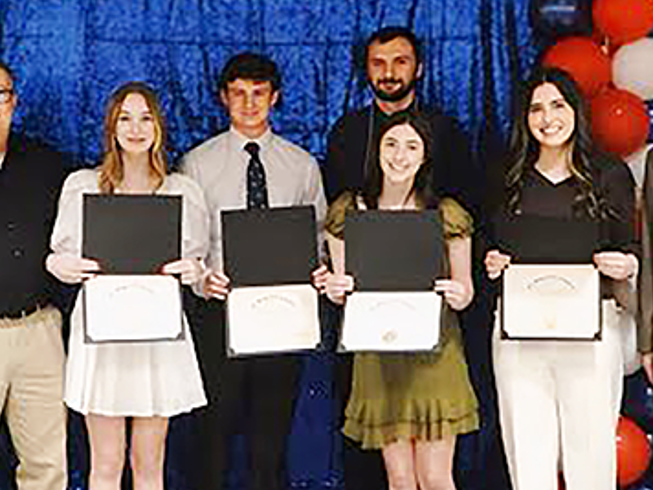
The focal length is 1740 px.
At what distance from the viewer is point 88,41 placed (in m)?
5.82

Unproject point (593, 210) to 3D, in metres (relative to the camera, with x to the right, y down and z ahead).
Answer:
(0.76, -0.10, 4.98)

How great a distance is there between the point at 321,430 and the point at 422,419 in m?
0.93

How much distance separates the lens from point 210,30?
5.88 m

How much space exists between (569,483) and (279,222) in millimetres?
1136

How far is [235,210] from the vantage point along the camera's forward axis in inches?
202

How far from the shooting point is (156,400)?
5.14 m

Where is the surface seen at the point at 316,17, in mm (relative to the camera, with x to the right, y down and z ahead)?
(-35, -767, 5900)

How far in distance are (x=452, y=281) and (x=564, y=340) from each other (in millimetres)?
365

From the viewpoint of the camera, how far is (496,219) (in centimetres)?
505

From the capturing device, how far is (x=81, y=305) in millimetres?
5093

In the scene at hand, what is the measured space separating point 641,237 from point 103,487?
5.80 ft

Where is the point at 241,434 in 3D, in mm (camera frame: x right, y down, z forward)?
(-284, 629, 5790)

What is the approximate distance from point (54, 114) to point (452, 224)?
151 centimetres

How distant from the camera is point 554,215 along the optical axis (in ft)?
16.4

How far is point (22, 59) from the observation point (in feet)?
19.0

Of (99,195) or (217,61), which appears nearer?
(99,195)

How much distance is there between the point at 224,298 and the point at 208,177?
0.41 m

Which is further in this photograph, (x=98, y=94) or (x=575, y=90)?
(x=98, y=94)

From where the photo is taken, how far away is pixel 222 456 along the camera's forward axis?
5.45 m
